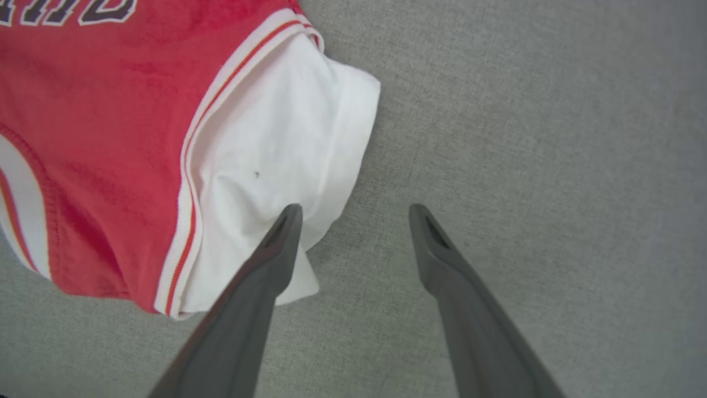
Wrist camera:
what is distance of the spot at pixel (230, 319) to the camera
6.4 centimetres.
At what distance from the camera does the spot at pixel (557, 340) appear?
16.8 centimetres.
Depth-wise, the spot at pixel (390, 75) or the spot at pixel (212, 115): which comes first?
The spot at pixel (212, 115).
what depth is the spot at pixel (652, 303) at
17.4 centimetres.
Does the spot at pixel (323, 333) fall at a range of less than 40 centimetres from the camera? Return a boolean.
True
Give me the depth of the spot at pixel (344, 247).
15.2 centimetres.
